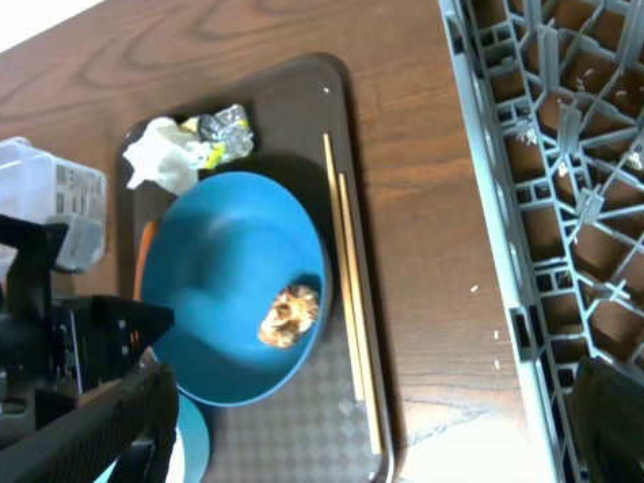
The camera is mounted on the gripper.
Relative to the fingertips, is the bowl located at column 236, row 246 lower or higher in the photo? The bowl located at column 236, row 246 is higher in the photo.
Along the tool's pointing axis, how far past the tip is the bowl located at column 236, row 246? Around 32.0 centimetres forward.
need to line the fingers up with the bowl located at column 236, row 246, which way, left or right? It's left for the bowl located at column 236, row 246.
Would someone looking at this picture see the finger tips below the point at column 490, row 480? No.
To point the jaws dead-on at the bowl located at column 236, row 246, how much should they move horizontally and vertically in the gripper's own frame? Move the gripper 14.3 centimetres left and 11.8 centimetres down.
